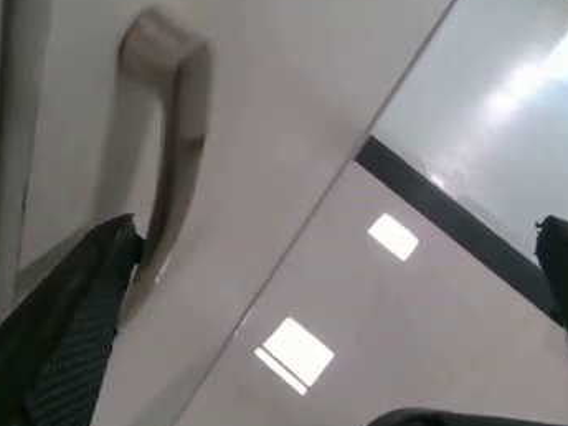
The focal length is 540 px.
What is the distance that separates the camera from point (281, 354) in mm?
1039

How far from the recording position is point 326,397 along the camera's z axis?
101.5 cm

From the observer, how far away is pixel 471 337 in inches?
50.84

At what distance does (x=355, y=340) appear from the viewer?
1.144 metres

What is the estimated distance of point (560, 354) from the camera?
1413 mm

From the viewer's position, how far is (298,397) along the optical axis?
0.987 m

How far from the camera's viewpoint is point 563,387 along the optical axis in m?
1.343
